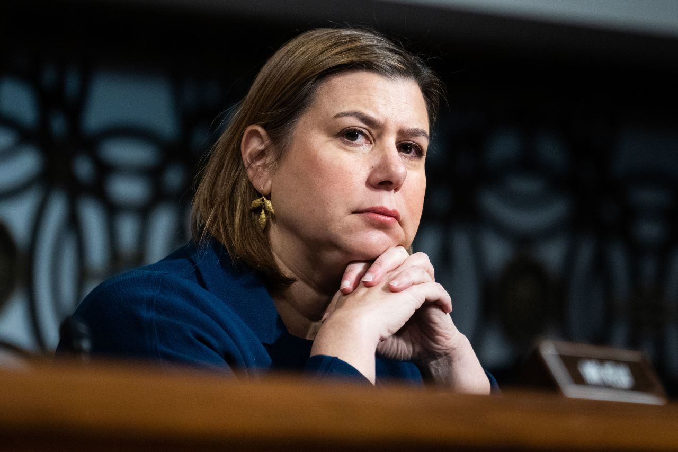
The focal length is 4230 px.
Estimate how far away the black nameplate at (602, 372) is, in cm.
376.0
